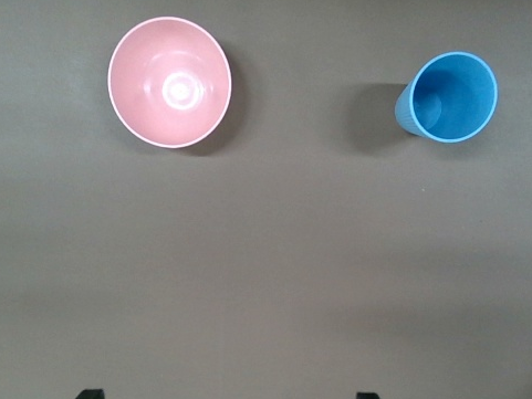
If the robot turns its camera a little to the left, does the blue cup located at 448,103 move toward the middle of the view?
no
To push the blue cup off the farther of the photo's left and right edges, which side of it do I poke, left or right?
right
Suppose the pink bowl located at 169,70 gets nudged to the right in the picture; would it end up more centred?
yes
